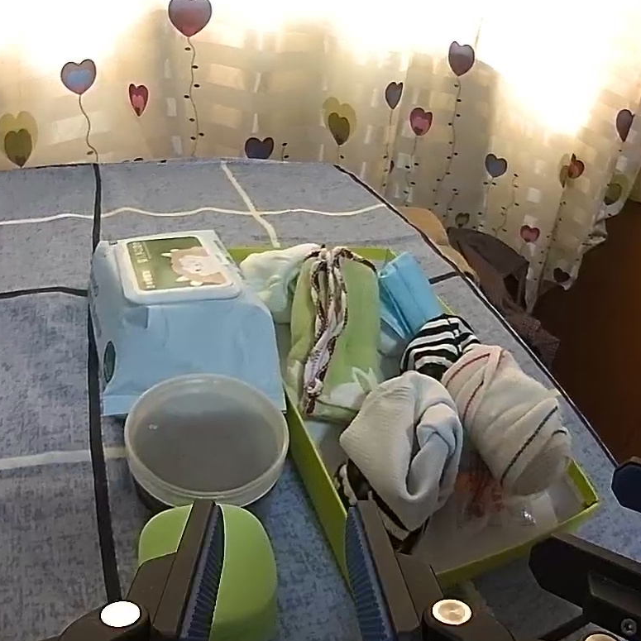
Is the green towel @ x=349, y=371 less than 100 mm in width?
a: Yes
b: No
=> a
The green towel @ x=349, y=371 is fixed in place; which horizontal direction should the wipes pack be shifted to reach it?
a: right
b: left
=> a
